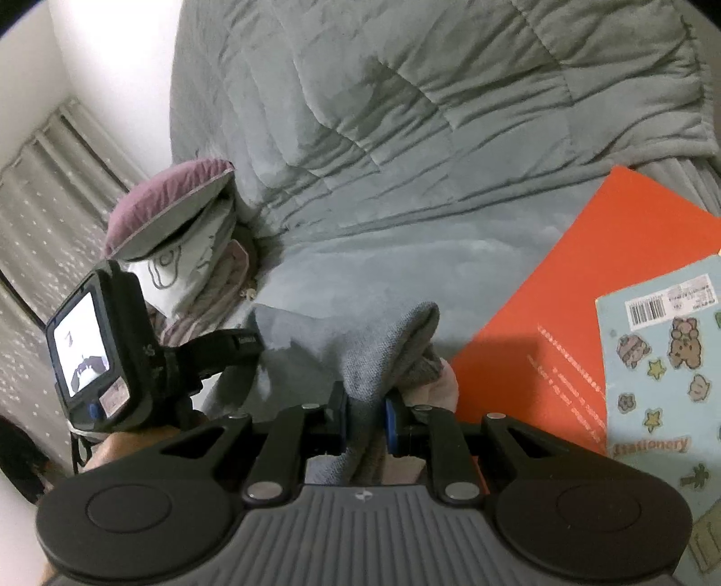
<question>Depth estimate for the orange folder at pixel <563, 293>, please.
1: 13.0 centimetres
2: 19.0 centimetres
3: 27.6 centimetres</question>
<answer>2</answer>
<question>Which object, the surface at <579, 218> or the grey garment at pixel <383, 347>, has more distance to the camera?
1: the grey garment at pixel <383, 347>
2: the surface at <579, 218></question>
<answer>2</answer>
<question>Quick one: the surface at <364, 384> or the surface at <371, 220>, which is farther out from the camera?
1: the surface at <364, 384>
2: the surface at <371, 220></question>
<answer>2</answer>
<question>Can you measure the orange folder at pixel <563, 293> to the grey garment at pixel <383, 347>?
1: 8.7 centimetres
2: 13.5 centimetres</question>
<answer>2</answer>
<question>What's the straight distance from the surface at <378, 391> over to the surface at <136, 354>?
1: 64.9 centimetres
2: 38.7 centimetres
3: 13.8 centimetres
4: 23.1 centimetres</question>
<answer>3</answer>
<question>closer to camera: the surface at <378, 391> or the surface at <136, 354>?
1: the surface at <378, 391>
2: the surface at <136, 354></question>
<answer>1</answer>
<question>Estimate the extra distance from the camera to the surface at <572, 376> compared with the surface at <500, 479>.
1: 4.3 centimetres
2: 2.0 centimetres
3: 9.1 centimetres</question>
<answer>3</answer>
